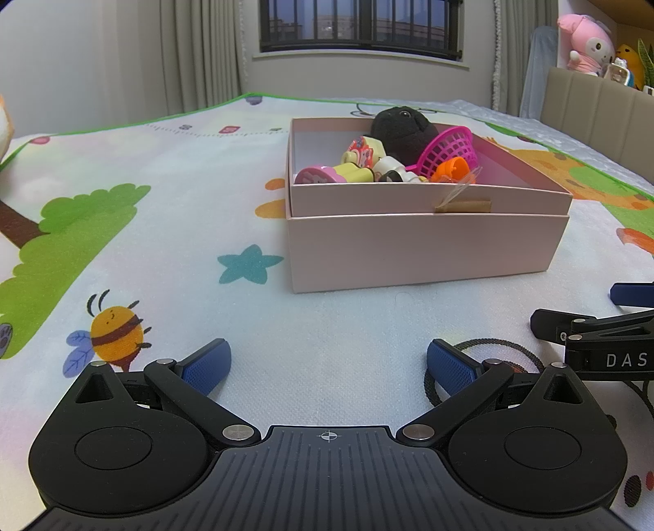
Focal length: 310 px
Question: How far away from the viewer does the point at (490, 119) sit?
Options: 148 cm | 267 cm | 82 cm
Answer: 82 cm

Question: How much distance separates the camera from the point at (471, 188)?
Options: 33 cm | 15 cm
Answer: 15 cm

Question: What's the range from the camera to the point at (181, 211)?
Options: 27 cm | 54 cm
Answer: 27 cm

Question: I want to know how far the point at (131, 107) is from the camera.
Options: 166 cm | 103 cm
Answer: 103 cm

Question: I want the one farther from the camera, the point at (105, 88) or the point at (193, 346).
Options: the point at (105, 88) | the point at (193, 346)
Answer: the point at (105, 88)

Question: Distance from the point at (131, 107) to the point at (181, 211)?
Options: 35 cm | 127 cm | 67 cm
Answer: 127 cm

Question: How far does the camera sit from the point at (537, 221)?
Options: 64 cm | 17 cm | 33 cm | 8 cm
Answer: 17 cm

